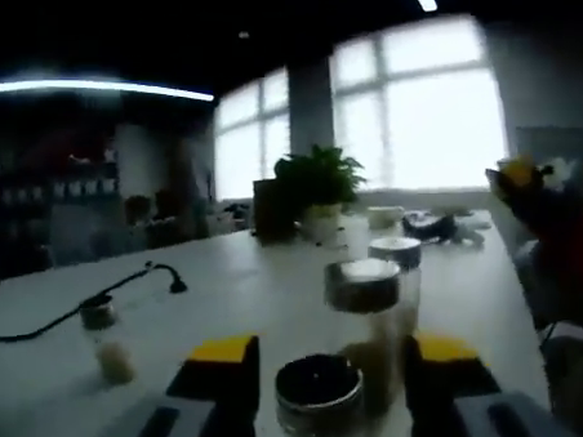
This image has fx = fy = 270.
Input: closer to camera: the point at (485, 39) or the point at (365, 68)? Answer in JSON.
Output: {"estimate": "point at (485, 39)"}
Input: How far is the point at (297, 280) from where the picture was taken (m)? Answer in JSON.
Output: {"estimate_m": 0.56}
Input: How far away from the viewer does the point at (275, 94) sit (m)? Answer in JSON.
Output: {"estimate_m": 3.60}
